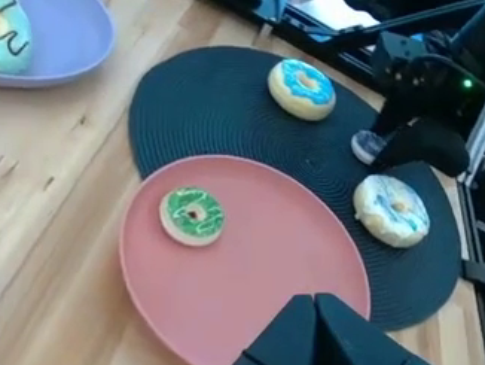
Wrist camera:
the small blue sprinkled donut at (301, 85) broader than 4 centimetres Yes.
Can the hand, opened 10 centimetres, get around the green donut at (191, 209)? Yes.
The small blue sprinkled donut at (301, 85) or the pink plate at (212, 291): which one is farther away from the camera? The small blue sprinkled donut is further away.
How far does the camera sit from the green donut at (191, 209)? Roughly 36.8 centimetres from the viewpoint.
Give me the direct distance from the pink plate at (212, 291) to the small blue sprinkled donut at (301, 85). Looks like 30.0 centimetres.
